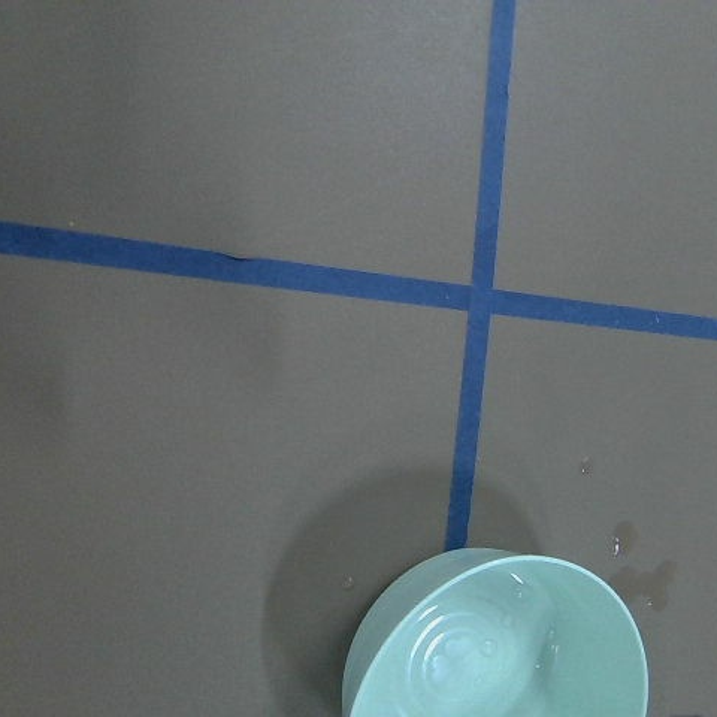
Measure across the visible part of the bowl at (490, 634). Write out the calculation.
Real size ~ 10.5 cm
Opposite edges: (357, 632), (638, 632)
Apparent size = 638 - 357 = 281 px
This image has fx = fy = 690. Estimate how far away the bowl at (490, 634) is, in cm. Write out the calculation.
Depth = focal length * real size / apparent size = 690 * 10.5 / 281 = 25.8 cm
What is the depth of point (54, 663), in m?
0.232
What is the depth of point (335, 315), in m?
0.257
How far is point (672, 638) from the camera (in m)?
0.324
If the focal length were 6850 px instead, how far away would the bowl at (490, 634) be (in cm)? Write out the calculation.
Depth = focal length * real size / apparent size = 6850 * 10.5 / 281 = 256.0 cm
